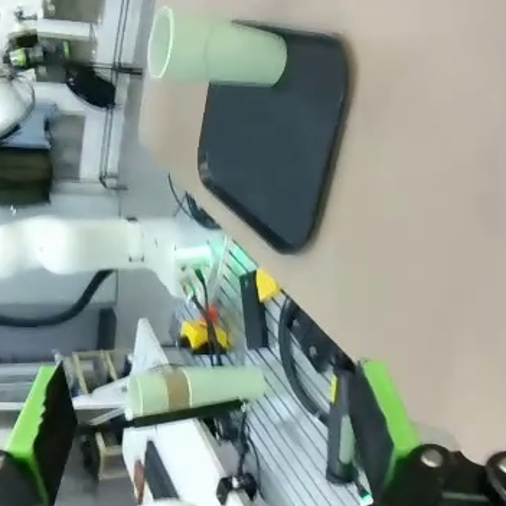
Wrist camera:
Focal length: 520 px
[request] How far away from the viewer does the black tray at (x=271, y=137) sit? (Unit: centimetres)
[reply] 66.0 centimetres
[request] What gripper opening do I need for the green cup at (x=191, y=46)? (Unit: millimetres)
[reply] 75 millimetres
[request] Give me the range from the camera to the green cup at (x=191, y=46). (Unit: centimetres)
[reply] 56.1 centimetres
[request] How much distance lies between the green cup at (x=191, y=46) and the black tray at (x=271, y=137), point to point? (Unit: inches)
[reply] 6.6 inches
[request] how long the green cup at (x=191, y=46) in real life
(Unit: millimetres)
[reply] 173 millimetres
